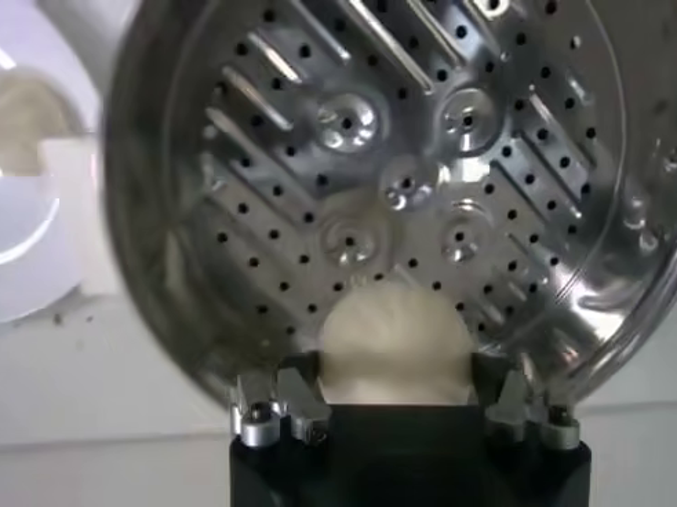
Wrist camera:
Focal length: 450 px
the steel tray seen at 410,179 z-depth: 269mm
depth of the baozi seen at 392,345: 225mm
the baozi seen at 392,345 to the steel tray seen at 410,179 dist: 101mm
